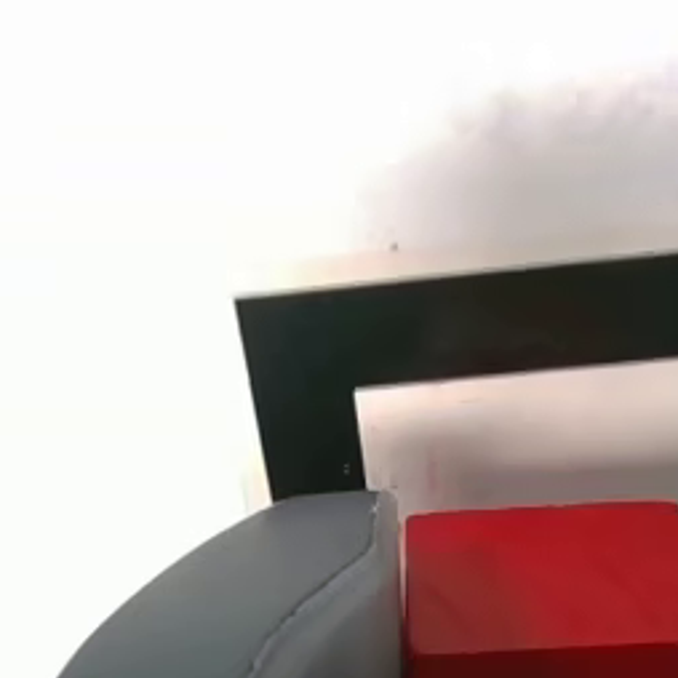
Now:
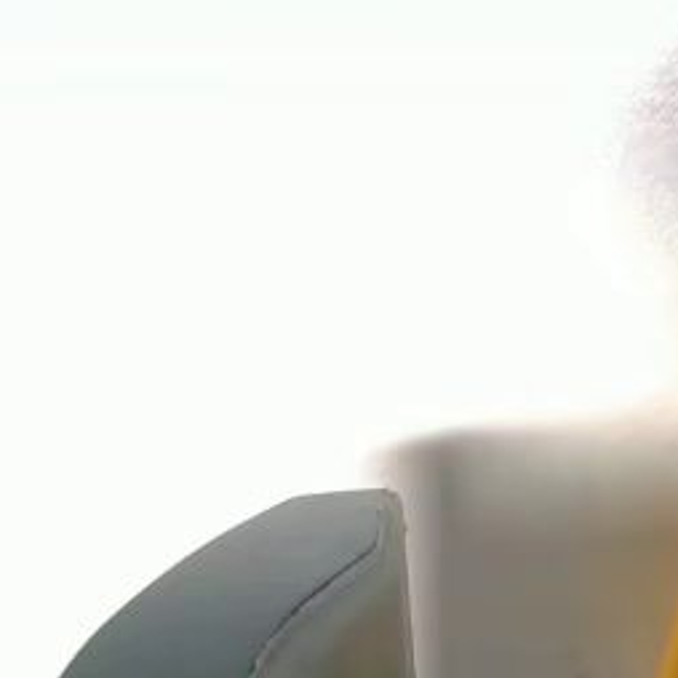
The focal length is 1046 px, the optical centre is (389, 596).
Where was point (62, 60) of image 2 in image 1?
out of view
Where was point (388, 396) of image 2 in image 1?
out of view
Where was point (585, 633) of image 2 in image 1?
out of view
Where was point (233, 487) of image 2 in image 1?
out of view
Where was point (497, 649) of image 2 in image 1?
out of view
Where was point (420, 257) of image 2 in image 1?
out of view
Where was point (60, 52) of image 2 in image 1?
out of view
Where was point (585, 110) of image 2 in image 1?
out of view
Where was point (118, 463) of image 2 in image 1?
out of view
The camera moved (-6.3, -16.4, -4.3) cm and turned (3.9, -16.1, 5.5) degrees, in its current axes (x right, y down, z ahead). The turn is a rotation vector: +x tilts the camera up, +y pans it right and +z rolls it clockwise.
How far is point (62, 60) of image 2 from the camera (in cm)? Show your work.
In image 1: out of view, so can't triangulate
Depth ≈ 14.4 cm
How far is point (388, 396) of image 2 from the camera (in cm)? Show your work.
In image 1: out of view, so can't triangulate
Depth ≈ 15.5 cm
